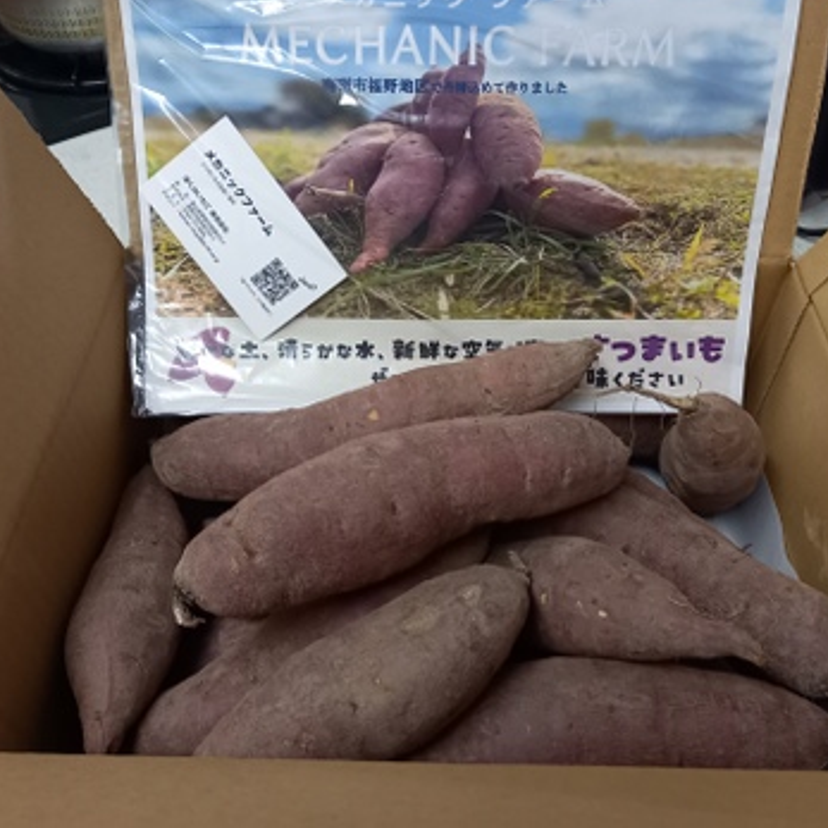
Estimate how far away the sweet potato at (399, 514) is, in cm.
32.4
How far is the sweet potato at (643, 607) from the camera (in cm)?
32.2
